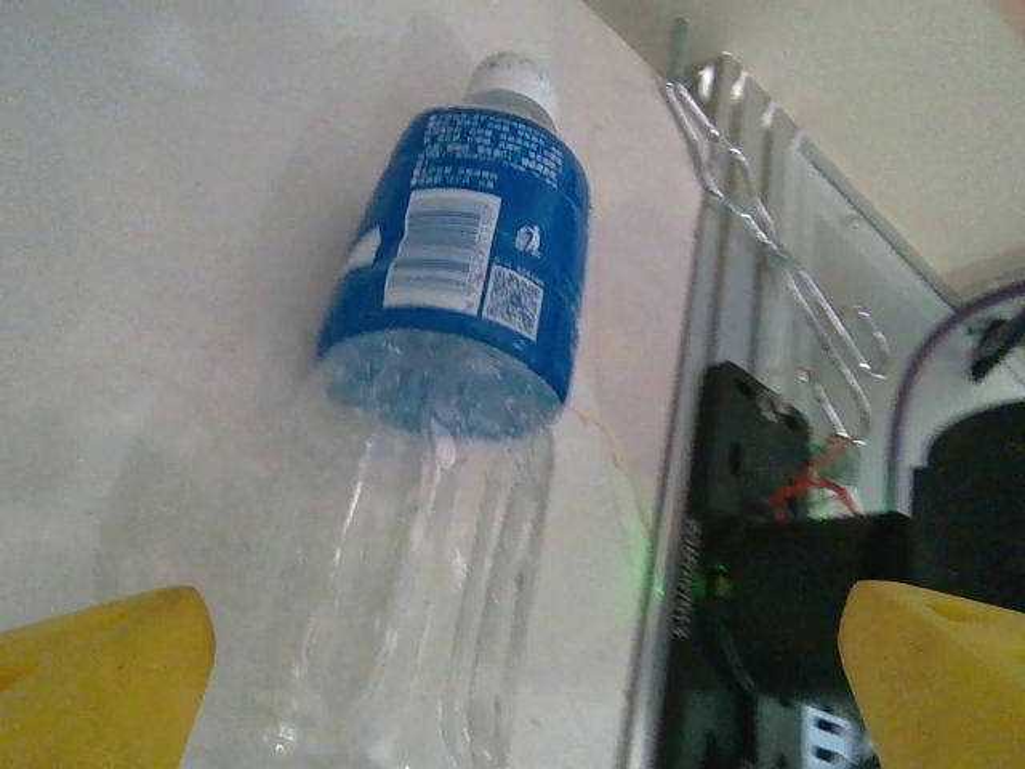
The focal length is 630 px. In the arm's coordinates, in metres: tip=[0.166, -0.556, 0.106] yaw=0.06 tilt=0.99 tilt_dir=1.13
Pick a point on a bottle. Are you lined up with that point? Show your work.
Bottle: pixel (381, 656)
Spot straight below the gripper: (327, 624)
Error right in the picture ≈ 0.016 m
Error up in the picture ≈ -0.008 m
Picture right, in the arm's axes = (cos(yaw), sin(yaw)) = (cos(0.06), sin(0.06)) = (0.998, 0.060)
Picture up, in the arm's axes = (-sin(yaw), cos(yaw)) = (-0.060, 0.998)
Move = error right · picture right + error up · picture up = 0.016 · (0.998, 0.060) + (-0.008) · (-0.060, 0.998) = (0.016, -0.007) m
Goal = tip + move = (0.166, -0.556) + (0.016, -0.007) = (0.182, -0.563) m
Distance to move = √(0.016² + (-0.007)²) = 0.017 m
Lined up (within 0.02 m)? 0.017 < 0.02, so yes
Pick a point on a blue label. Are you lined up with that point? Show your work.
Blue label: pixel (471, 239)
Spot straight below the gripper: (327, 624)
Error right in the picture ≈ 0.004 m
Error up in the picture ≈ 0.083 m
Picture right, in the arm's axes = (cos(yaw), sin(yaw)) = (cos(0.06), sin(0.06)) = (0.998, 0.060)
Picture up, in the arm's axes = (-sin(yaw), cos(yaw)) = (-0.060, 0.998)
Move = error right · picture right + error up · picture up = 0.004 · (0.998, 0.060) + 0.083 · (-0.060, 0.998) = (-0.001, 0.083) m
Goal = tip + move = (0.166, -0.556) + (-0.001, 0.083) = (0.165, -0.473) m
Distance to move = √((-0.001)² + 0.083²) = 0.083 m
Lined up (within 0.02 m)? 0.083 ≥ 0.02, so no
